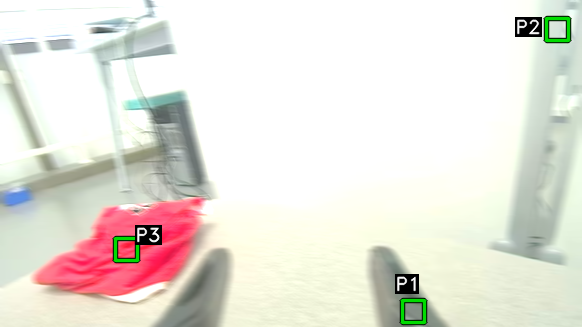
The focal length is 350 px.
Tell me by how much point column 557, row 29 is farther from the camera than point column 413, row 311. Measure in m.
0.418 m.
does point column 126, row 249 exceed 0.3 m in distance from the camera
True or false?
True.
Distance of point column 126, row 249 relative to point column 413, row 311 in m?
0.386 m.
